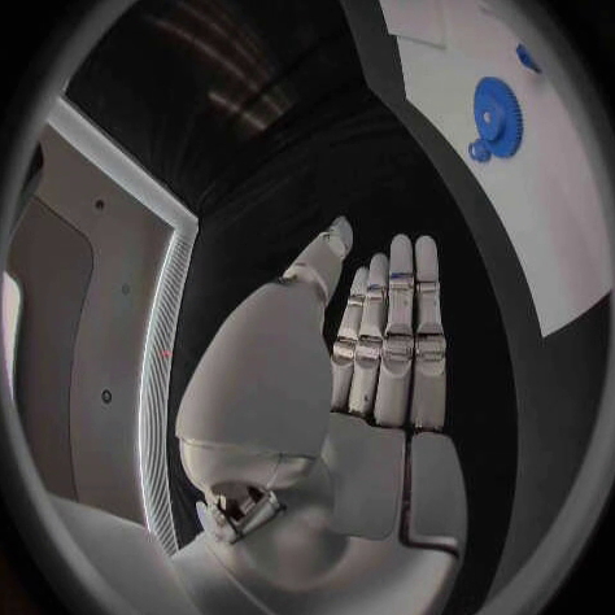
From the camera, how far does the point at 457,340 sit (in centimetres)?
38.1

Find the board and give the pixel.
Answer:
[541,217]

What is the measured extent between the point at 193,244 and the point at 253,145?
3.077ft

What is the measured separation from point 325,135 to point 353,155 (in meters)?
0.279

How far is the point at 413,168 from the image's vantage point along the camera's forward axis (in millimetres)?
580

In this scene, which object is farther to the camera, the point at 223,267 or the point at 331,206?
the point at 223,267

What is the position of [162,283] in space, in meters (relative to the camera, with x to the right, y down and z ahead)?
(-1.250, -0.169, 1.222)

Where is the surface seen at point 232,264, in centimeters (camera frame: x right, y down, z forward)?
(-46.7, -21.9, 103.7)

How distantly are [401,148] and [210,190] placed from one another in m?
1.460

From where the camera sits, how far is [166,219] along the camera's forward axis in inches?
47.96

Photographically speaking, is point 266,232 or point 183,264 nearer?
point 266,232

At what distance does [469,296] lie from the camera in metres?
0.388

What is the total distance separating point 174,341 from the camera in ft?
4.184

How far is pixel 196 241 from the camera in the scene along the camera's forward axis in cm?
144.5

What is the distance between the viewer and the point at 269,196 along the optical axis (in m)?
0.995

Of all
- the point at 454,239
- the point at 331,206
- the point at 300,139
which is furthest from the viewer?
the point at 300,139

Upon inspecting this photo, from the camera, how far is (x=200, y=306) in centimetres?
115.9

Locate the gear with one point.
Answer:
(496, 118)

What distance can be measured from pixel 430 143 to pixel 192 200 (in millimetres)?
1822
